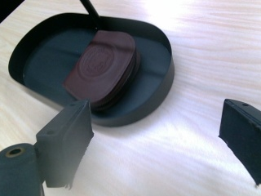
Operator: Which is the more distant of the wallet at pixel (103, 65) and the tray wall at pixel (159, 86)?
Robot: Probably the wallet.
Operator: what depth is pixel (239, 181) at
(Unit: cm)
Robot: Roughly 15.2 cm.
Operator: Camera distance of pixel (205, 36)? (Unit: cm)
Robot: Roughly 23.7 cm.
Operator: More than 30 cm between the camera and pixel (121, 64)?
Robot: No.
